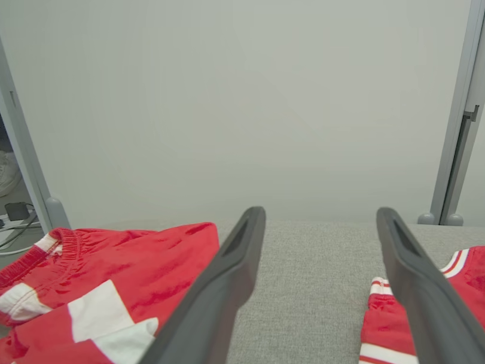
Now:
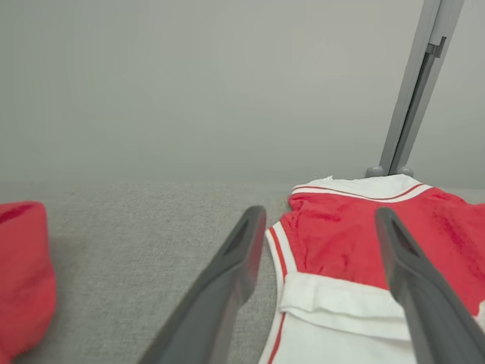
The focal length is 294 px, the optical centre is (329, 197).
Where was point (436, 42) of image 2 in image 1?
[471, 110]
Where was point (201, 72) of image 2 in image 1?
[288, 144]
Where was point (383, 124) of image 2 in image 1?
[431, 177]
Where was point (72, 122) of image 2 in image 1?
[197, 182]
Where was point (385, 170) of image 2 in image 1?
[436, 217]
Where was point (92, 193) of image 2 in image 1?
[226, 225]
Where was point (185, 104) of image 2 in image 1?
[275, 167]
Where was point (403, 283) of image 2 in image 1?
on the gripper
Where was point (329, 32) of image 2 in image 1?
[381, 110]
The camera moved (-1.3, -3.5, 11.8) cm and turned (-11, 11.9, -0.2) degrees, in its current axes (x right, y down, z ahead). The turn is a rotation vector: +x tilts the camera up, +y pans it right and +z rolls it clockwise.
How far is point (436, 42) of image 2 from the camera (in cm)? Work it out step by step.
In image 1: (471, 110)
Lens distortion: small
Corrected for the turn = (471, 110) rotated by (11, -11.9, 0.2) degrees = (410, 54)
Shift in x = 410 - 436 = -26 px
Pixels from centre = 410 - 329 = 81 px
Depth = (focal length · move right - pixels from centre · move ahead) / shift = (294 · (-1.3) - 81 · 11.8) / (-26) = (-382.2 - 955.8) / (-26) = -1338 / (-26) = 51.5 cm
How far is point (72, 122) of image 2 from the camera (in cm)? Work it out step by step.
In image 1: (197, 182)
Lens distortion: too large to triangulate
Depth ≈ 49.1 cm
